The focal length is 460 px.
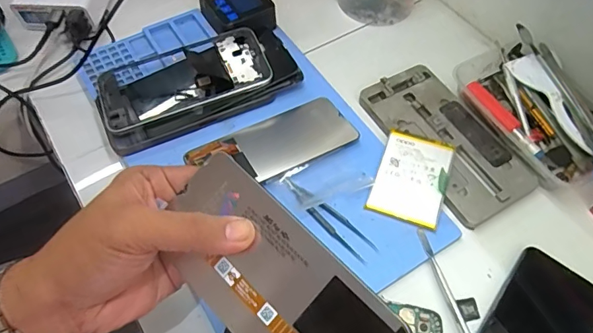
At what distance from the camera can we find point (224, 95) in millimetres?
453

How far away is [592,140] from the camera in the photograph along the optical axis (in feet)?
1.40

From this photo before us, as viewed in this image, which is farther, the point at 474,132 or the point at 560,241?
the point at 474,132

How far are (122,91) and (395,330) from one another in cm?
37.0

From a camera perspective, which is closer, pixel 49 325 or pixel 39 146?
pixel 49 325

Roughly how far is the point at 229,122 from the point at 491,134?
0.862 feet

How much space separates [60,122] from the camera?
51.1 cm

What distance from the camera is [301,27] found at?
553 mm

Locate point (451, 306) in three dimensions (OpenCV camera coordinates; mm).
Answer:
(126, 114, 373)

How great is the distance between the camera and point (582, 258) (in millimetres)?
399

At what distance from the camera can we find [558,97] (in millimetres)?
453

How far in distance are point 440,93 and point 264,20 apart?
208 mm

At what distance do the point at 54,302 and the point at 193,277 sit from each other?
0.07 m

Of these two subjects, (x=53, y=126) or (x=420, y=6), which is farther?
(x=420, y=6)

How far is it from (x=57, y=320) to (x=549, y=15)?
1.671 ft

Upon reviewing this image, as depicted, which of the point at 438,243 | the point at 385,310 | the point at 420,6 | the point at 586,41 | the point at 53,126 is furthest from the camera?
the point at 420,6

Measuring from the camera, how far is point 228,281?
0.876 feet

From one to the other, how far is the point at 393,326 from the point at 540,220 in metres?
0.26

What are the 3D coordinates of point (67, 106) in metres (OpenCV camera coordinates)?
(-0.245, -0.065, 0.502)

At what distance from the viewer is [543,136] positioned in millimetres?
465

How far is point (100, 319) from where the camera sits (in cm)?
26.7

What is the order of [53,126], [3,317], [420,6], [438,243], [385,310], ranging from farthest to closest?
[420,6] > [53,126] > [438,243] > [3,317] > [385,310]

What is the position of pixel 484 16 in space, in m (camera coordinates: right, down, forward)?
(0.228, -0.182, 0.550)
